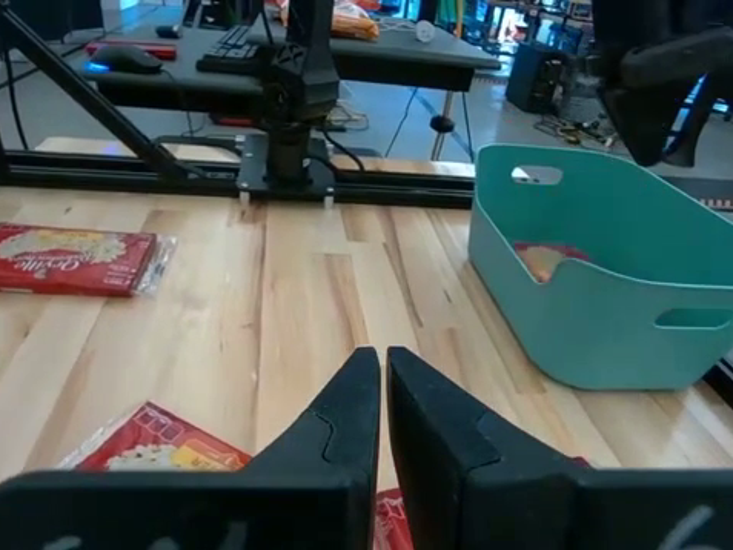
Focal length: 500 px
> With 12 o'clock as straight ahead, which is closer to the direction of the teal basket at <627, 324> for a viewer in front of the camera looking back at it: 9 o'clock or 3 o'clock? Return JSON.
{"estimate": "9 o'clock"}
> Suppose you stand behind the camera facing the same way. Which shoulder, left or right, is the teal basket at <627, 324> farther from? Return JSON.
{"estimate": "left"}
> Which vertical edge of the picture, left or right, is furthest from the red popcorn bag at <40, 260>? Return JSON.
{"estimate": "right"}
